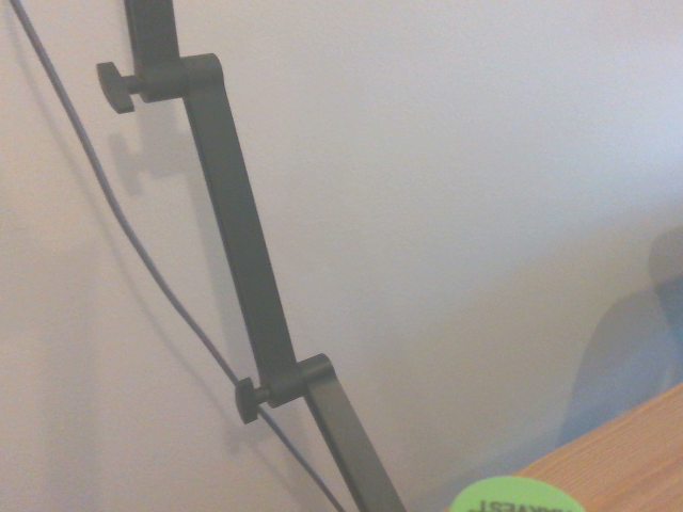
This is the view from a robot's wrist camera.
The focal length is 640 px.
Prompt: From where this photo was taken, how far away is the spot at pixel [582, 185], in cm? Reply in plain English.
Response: The estimated depth of the spot at pixel [582, 185] from the camera is 79.0 cm.

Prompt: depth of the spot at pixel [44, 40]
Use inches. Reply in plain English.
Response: The z-distance from the camera to the spot at pixel [44, 40] is 17.6 in.

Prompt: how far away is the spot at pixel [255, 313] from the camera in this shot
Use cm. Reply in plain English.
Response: From where the picture was taken, the spot at pixel [255, 313] is about 45.6 cm away.

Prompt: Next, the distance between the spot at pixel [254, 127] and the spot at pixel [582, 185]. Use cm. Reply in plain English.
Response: Between the spot at pixel [254, 127] and the spot at pixel [582, 185], the distance is 44.2 cm.

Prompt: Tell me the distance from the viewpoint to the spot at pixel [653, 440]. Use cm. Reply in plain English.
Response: Relative to the camera, the spot at pixel [653, 440] sits at a depth of 43.6 cm.

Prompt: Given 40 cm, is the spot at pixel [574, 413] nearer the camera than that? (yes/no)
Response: no

